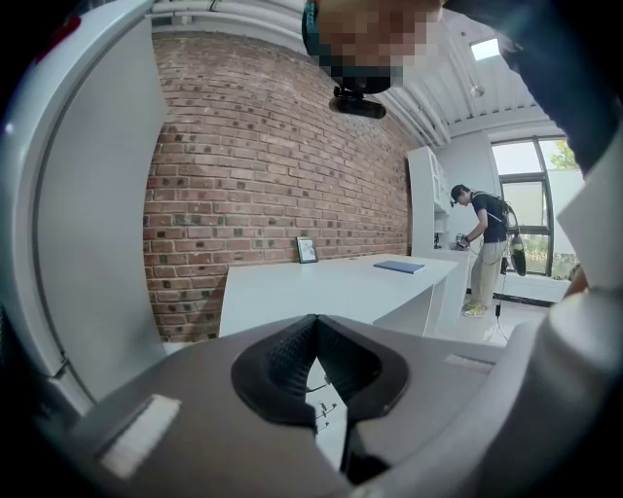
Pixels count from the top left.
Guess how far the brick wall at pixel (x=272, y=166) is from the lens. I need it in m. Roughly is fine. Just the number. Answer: 0.71
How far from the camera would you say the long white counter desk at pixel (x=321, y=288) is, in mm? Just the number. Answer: 427
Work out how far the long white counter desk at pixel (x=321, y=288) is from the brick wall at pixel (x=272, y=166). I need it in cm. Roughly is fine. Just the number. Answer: 66
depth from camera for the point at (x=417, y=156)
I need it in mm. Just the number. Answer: 1269
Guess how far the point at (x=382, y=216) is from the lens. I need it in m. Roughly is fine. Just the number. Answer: 1.21
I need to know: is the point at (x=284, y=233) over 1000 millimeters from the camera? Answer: no
